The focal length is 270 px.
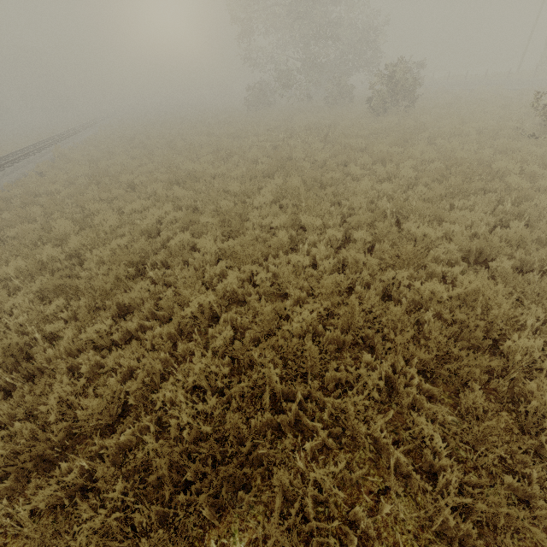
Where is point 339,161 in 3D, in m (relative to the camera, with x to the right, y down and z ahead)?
(2.69, -4.57, 11.12)

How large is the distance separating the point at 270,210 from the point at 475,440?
245 inches

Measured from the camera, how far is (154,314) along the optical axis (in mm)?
5160

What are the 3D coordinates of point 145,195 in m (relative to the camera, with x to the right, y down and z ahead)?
(-4.80, -2.94, 10.28)

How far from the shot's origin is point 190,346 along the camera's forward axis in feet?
14.6

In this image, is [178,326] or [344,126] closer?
[178,326]

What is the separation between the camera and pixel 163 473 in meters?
2.66

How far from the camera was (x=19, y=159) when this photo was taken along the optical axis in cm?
1780

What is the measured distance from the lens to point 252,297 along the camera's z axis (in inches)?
202

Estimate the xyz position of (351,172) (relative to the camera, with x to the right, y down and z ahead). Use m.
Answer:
(2.79, -3.61, 9.75)

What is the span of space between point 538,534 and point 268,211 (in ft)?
22.8

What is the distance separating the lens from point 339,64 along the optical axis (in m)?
28.4

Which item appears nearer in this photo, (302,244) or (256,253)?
(256,253)

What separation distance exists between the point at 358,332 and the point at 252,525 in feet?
8.53

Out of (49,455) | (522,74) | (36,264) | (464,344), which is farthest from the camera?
(522,74)

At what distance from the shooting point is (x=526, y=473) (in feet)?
8.99

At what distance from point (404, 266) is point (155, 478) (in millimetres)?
4959

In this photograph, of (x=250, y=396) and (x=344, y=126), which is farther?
(x=344, y=126)

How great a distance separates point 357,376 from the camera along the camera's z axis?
383 cm

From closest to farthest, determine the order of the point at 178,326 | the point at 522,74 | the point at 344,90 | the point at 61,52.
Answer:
the point at 178,326 < the point at 344,90 < the point at 522,74 < the point at 61,52
